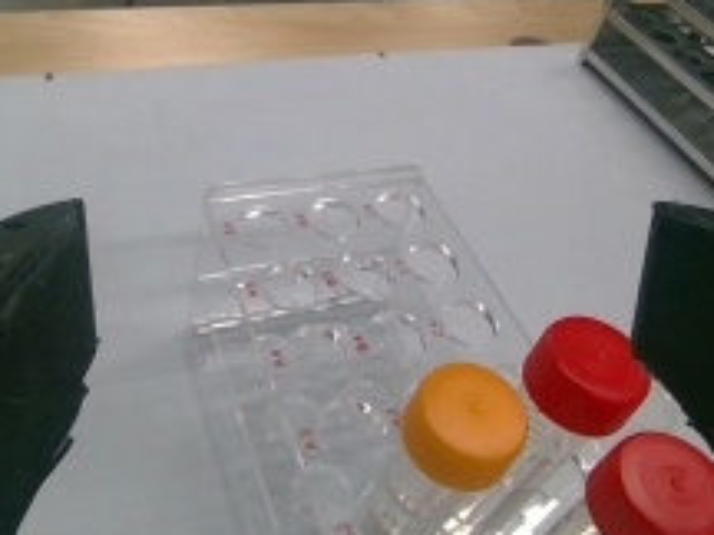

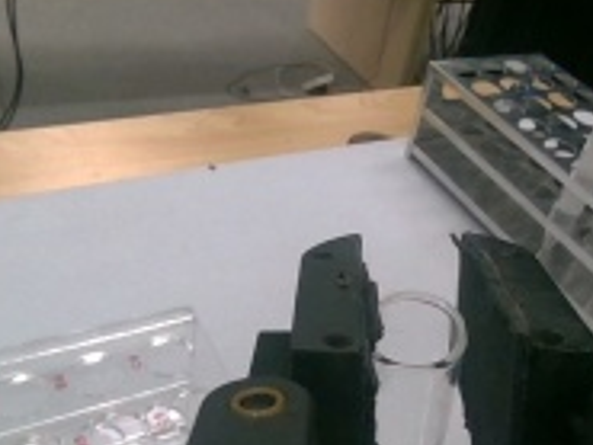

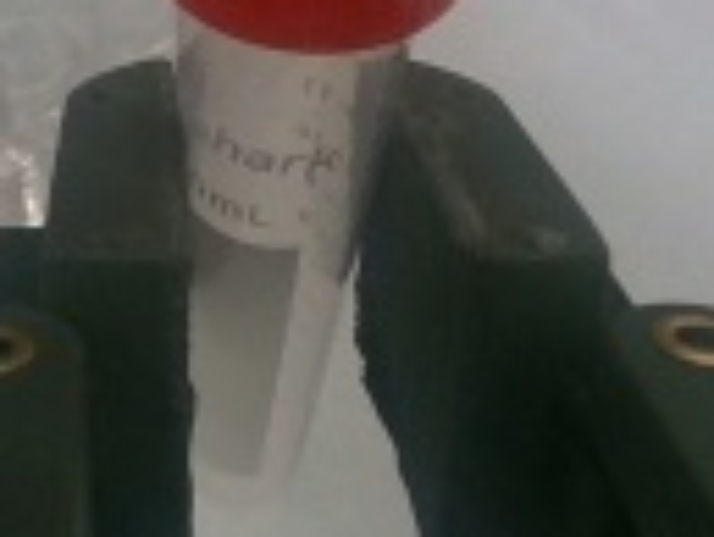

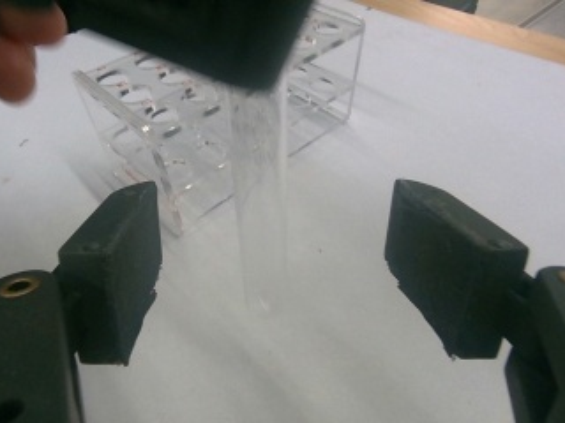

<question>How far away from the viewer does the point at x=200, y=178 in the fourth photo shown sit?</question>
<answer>20.3 centimeters.</answer>
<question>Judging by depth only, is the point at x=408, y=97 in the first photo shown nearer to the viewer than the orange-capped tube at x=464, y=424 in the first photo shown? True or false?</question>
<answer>False.</answer>
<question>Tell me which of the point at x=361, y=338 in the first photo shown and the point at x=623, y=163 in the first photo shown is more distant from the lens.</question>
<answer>The point at x=623, y=163 in the first photo shown.</answer>
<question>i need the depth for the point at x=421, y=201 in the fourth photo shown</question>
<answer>9.1 centimeters.</answer>
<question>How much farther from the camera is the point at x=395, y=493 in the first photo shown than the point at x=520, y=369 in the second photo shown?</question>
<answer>6.8 centimeters.</answer>
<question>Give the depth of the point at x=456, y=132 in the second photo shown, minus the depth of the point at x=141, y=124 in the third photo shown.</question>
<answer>36.5 centimeters.</answer>
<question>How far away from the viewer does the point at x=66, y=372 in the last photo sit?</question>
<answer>4.9 centimeters.</answer>
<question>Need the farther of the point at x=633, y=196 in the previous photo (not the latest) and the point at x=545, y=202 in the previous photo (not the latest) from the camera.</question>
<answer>The point at x=633, y=196 in the previous photo (not the latest).</answer>
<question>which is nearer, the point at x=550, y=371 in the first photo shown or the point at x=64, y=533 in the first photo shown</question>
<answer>The point at x=550, y=371 in the first photo shown.</answer>
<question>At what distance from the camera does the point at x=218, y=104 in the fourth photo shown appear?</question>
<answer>18.7 centimeters.</answer>
